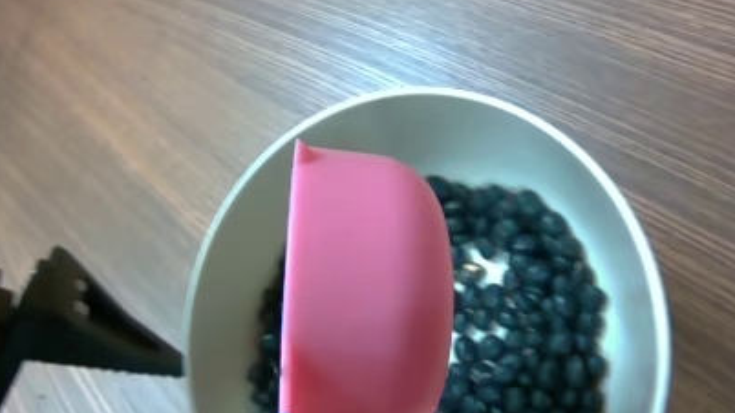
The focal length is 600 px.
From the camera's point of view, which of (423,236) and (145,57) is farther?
(145,57)

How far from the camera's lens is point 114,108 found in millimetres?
455

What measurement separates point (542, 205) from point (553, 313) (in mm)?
39

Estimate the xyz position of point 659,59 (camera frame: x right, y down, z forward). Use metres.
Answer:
(0.124, -0.063, 0.277)

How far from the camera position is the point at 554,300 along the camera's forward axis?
0.727 feet

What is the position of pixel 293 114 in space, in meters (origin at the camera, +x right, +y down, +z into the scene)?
(-0.046, -0.056, 0.366)

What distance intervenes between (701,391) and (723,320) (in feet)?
0.09

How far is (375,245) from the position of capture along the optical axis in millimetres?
127

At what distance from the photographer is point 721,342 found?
0.24 meters

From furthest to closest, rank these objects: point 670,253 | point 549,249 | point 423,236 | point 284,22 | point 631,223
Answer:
point 284,22 > point 670,253 > point 549,249 > point 631,223 > point 423,236

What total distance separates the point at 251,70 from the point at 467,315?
234mm

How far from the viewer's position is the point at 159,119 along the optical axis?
0.43 meters

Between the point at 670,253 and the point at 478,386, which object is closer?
the point at 478,386

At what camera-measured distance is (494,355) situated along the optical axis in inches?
8.99

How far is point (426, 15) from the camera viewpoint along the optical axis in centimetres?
33.9

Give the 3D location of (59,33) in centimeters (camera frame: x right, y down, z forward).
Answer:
(-28.3, -16.0, 52.3)

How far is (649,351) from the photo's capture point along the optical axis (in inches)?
6.58

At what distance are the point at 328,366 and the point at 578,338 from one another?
130 millimetres

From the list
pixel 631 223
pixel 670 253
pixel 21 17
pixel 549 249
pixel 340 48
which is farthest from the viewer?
pixel 21 17

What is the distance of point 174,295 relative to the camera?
0.38m

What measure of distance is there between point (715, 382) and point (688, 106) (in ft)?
0.37

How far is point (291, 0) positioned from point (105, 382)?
0.29 m

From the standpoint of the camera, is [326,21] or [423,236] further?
[326,21]
